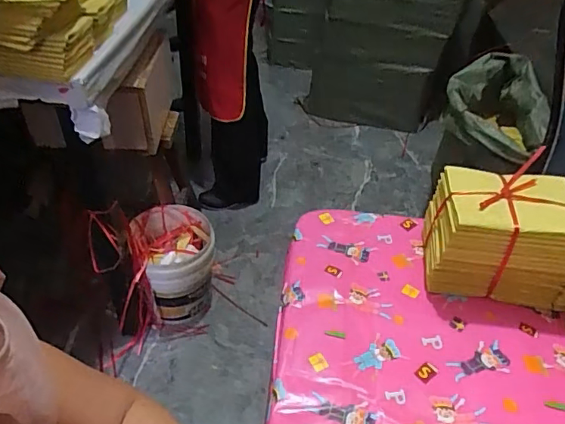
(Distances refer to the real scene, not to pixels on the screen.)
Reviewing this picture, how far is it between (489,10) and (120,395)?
250.4cm

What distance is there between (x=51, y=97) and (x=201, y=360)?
82.9 cm

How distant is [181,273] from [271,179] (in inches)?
30.58

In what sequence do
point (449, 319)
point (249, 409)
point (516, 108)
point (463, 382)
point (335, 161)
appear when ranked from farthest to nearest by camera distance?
point (335, 161), point (516, 108), point (249, 409), point (449, 319), point (463, 382)

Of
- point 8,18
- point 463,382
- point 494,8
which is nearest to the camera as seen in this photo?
point 463,382

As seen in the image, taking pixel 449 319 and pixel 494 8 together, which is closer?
pixel 449 319

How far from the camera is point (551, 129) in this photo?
1.230 metres

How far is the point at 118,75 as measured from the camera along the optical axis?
1.167 meters

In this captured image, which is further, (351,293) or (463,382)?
(351,293)

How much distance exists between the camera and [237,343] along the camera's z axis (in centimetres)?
144.5

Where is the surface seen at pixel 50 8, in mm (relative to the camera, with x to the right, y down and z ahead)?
(-387, -338, 834)

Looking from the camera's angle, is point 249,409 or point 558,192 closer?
point 558,192

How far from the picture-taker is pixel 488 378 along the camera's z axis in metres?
0.577

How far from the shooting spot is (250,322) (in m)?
1.508

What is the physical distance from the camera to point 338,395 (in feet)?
1.830

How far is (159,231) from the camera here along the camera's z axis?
1.517 metres

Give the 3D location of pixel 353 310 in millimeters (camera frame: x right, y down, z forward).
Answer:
(92, 127, 646)

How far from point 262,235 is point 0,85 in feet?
3.362

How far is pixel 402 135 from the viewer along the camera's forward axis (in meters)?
2.163

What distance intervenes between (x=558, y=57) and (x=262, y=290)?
1031 mm

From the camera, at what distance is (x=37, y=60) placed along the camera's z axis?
860 millimetres

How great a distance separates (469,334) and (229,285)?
1089 mm

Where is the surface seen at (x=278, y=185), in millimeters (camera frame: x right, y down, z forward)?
(-15, -108, 2018)
